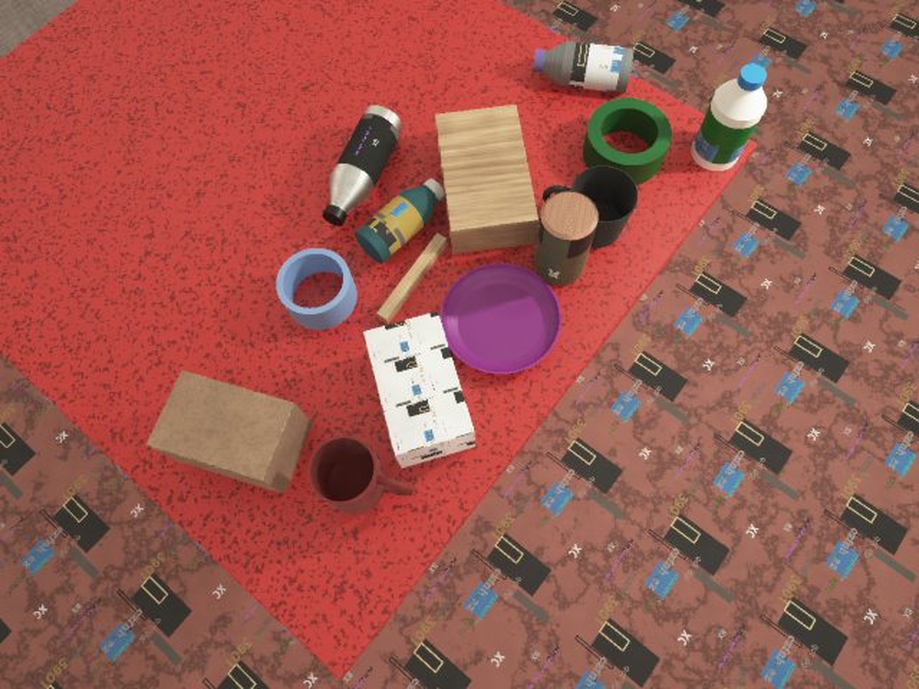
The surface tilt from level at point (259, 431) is 0°.
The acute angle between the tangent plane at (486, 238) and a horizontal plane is 90°.
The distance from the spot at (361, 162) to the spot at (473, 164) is 14.8cm.
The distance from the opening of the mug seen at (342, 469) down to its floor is 8.0cm.
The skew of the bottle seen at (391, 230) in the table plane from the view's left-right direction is 46°.
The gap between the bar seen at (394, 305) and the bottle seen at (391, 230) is 2.0cm.
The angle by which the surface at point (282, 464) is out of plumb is 0°.
